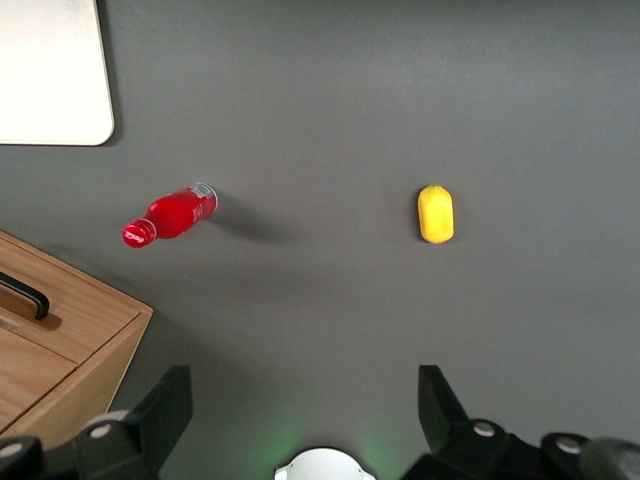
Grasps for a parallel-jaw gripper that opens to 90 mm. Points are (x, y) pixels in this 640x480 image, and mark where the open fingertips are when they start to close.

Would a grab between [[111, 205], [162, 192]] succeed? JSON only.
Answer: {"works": false, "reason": "misses"}

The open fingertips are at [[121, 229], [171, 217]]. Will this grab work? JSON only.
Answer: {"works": true}

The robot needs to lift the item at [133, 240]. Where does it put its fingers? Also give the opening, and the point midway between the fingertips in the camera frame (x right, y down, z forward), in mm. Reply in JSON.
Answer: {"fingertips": [[135, 209], [160, 247]], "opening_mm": 49, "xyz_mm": [-196, -13, 426]}

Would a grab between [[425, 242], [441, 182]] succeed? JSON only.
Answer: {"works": true}

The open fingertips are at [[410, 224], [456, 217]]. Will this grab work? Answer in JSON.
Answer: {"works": true}

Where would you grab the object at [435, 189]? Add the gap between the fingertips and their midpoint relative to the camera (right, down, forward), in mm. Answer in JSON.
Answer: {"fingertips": [[410, 215], [455, 210]], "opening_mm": 62, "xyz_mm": [152, -38, 541]}

